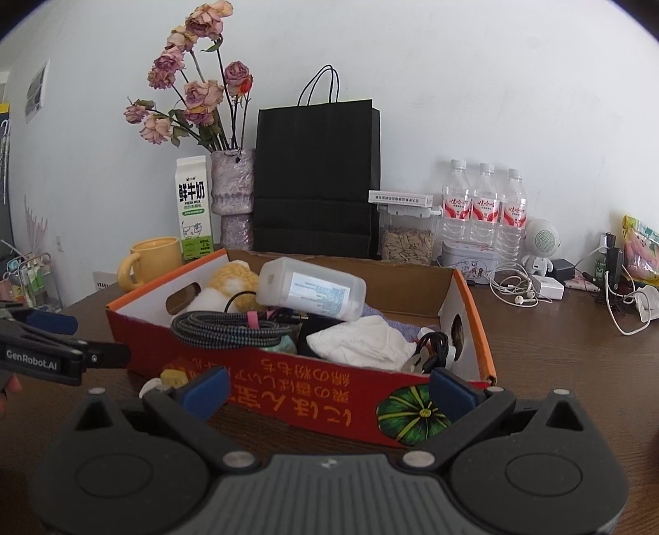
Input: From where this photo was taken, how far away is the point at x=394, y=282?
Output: That's 38.5 cm.
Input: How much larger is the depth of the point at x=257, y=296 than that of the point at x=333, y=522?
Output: Close to 24.5 cm.
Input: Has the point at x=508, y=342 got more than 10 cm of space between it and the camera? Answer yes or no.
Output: Yes
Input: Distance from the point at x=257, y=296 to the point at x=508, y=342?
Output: My estimate is 29.9 cm.
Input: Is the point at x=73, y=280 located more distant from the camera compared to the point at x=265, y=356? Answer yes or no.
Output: Yes
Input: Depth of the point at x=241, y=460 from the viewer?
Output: That's 5.4 cm.
